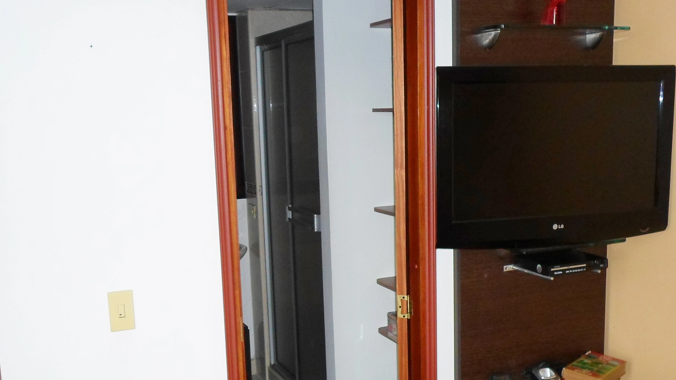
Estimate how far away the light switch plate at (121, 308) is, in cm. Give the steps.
Opposite edges: (120, 290), (123, 330)
Real size ≈ 11.7 cm
Size in the image = √((123 − 120)² + (330 − 290)²) = 40 px
Focal length ≈ 740 px
Depth = focal length × real size / size in the image = 740 × 11.7 / 40 = 216.4 cm
